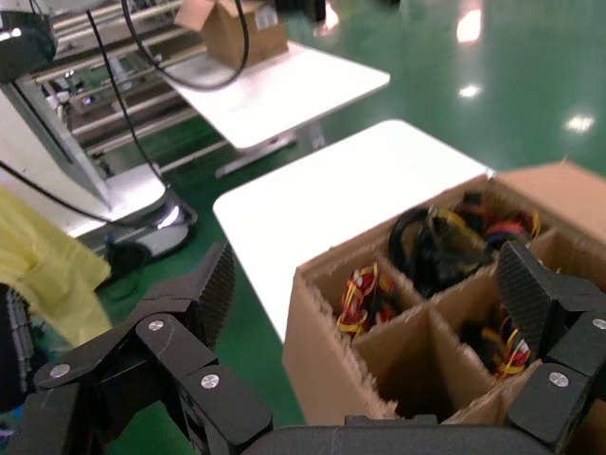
Prompt: Say which is nearer to the lens: point (278,251) or the box @ (321,361).
Response: The box @ (321,361).

Prompt: Say whether point (314,286) sits closer to the lens than point (164,247) does.
Response: Yes.

Prompt: How far is point (516,55) from me, looking through this camera in mm? A rough figure will do. Say it as you would aloud.
Response: Two thousand six hundred sixty-four millimetres.

Prompt: Relative to point (299,368), how far back does point (114,309) sit in mm? A rough figure will do. Say it as you would aloud.
Response: One thousand four hundred thirty-seven millimetres.

Prompt: Could you check if point (39,251) is closer to the camera than 3000 millimetres?
Response: Yes.

Prompt: How long would a straight line from the box @ (321,361) to point (164,247) be in mm? A rough figure will do. Say it as you would aloud.
Response: One thousand seven hundred sixty-two millimetres.

